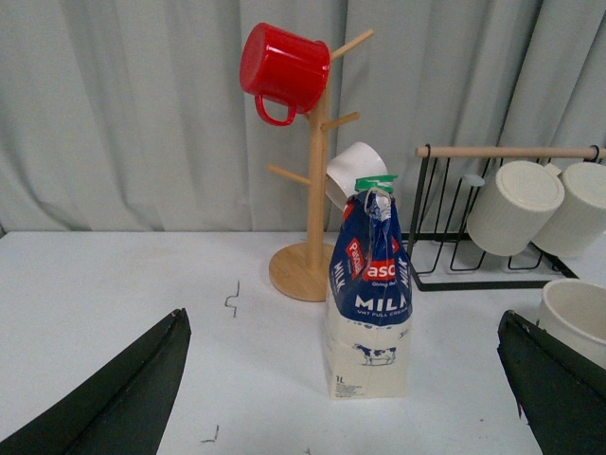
Quick check: width of the milk located at x=371, y=295? [centimeters]
Answer: ~7.3 centimeters
Range to the milk located at x=371, y=295? [centimeters]
Answer: ~29.5 centimeters
